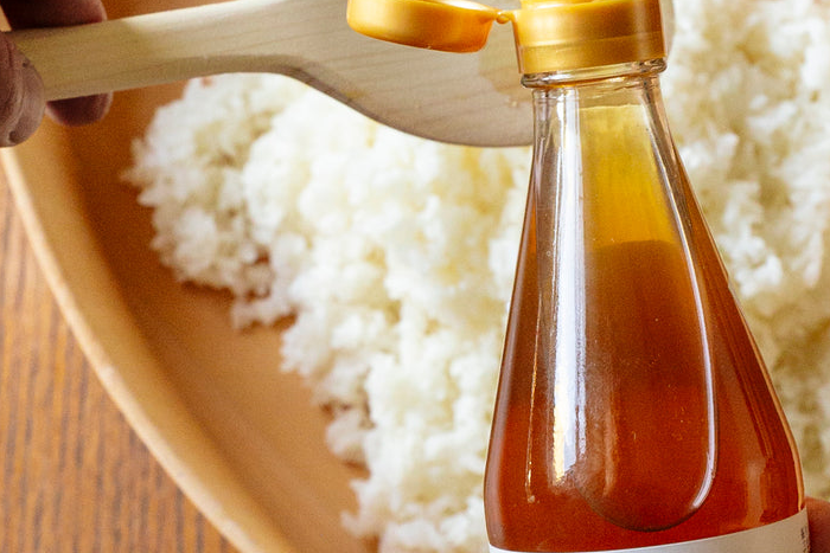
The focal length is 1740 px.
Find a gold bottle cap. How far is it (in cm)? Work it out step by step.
Pixel: (541, 21)
Opposite edges: (351, 14), (659, 21)
Size in pixels = √((659 − 351)² + (21 − 14)²) = 308 px
Actual size ≈ 6.3 cm
Depth = focal length × actual size ÷ size in pixels = 1740 × 6.3 ÷ 308 = 35.6 cm
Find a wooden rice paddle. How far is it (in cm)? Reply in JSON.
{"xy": [350, 59], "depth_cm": 46.2}
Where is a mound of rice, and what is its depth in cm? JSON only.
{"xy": [766, 195], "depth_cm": 53.0}
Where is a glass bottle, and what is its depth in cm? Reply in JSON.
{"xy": [624, 437], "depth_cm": 36.5}
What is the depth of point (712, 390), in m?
0.373
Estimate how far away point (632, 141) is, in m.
0.381
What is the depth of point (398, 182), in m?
0.516
